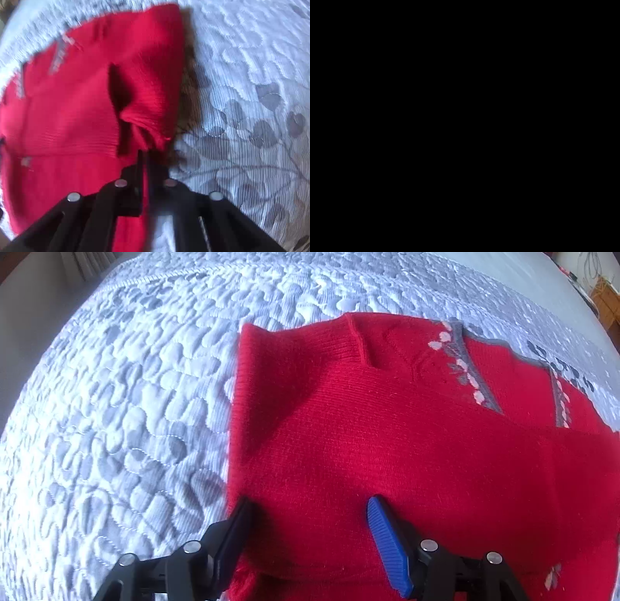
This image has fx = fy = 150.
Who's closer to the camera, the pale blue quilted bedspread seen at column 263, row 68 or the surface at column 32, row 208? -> pale blue quilted bedspread seen at column 263, row 68
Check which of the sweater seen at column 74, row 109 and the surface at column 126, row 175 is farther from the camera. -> sweater seen at column 74, row 109
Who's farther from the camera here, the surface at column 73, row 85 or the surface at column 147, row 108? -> surface at column 73, row 85
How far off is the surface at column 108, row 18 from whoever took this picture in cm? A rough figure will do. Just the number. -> 16
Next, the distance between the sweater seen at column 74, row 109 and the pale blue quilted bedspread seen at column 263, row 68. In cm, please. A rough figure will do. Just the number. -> 19
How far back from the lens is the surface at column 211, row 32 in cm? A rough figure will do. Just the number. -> 12
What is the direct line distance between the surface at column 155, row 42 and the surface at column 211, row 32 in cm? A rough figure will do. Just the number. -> 6
